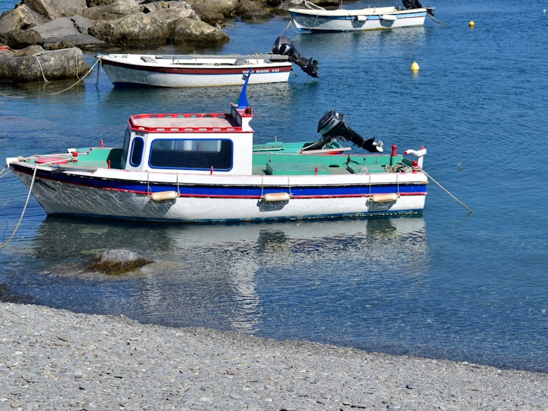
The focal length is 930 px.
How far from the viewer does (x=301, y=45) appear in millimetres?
41109

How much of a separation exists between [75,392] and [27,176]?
30.3ft

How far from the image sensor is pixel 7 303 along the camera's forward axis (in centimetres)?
1451

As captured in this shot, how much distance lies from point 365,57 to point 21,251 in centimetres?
2293

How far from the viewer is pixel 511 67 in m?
34.9

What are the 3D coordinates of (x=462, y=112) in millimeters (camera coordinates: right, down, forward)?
(5833, -2884, 28873)

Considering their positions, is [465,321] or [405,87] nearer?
[465,321]

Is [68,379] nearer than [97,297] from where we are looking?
Yes

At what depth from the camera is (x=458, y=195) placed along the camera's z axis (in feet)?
71.4

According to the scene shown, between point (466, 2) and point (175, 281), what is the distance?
38596 mm

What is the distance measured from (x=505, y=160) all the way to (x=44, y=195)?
12002mm

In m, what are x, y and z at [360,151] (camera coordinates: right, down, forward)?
(2.24, -1.40, 24.28)

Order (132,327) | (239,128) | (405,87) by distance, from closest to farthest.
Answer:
(132,327) → (239,128) → (405,87)

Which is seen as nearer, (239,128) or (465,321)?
(465,321)

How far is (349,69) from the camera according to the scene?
35764 millimetres

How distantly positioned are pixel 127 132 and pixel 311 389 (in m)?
9.30

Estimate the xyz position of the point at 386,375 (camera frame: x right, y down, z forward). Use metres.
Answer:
(1.48, 2.23, 12.30)

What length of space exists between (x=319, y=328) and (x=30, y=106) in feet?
59.3

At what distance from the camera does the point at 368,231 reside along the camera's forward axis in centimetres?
1960

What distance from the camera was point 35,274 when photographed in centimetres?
1694

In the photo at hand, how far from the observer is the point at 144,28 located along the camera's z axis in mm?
39407

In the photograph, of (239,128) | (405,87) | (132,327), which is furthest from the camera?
(405,87)

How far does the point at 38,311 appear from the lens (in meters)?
13.8
